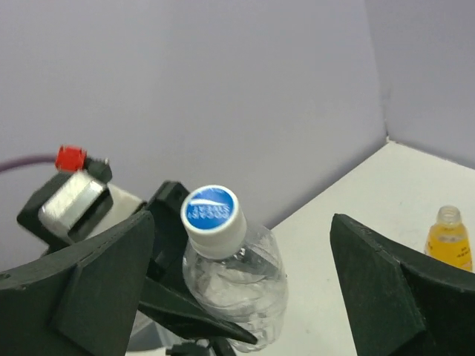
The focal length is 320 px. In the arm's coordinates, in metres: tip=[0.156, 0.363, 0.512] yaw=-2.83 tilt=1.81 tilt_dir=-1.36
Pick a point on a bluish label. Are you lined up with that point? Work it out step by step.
Bluish label: at (209, 205)
Going straight down, the gripper lands: below the picture
Gap right in the picture: about -0.015 m
Gap up in the picture: about 0.011 m
Picture right, in the arm's axes = (cos(yaw), sin(yaw)) = (cos(-2.83), sin(-2.83)) = (-0.952, -0.307)
Picture up, in the arm's axes = (-sin(yaw), cos(yaw)) = (0.307, -0.952)
Move = gap right * picture right + gap up * picture up = -0.015 * (-0.952, -0.307) + 0.011 * (0.307, -0.952) = (0.018, -0.006) m
Target = tip + move = (0.156, 0.363) + (0.018, -0.006) = (0.174, 0.357) m
Distance to move = sqrt(0.018^2 + (-0.006)^2) = 0.019 m
Lined up (within 0.02 m)? 0.019 < 0.02, so yes
